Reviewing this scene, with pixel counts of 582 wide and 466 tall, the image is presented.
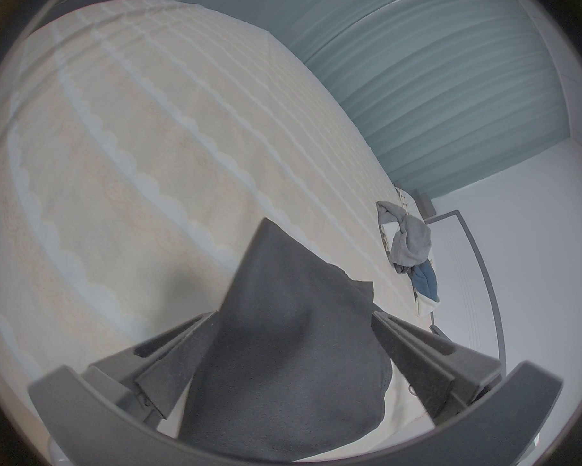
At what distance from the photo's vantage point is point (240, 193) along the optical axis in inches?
6.22

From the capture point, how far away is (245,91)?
223mm

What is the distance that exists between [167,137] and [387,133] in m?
1.572

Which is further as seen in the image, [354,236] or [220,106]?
[354,236]

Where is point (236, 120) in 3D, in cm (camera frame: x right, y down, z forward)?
(-7.2, -14.7, 18.7)

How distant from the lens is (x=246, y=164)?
0.176 metres

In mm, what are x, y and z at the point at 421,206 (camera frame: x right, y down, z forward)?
(1323, -276, 1409)

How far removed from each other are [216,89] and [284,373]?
33.8 cm

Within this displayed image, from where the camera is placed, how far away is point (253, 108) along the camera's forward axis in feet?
0.723

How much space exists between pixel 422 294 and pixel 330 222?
61.8 centimetres

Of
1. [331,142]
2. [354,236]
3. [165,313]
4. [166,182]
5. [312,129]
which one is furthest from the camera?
[331,142]

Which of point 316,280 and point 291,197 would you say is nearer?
point 316,280

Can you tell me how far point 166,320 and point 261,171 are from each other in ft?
0.561

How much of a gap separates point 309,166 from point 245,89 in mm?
178

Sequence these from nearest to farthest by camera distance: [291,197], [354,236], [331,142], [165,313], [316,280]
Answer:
1. [165,313]
2. [316,280]
3. [291,197]
4. [354,236]
5. [331,142]

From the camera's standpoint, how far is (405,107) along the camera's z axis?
94.4 centimetres

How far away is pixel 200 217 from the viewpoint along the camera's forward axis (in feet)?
0.402

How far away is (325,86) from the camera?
103.3cm

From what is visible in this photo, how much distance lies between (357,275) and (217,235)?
231 millimetres

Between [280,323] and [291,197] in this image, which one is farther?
[291,197]

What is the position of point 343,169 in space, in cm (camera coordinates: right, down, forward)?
(13.2, -16.2, 39.5)

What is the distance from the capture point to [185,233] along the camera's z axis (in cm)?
11.1

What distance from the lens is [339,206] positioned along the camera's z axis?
0.986 feet
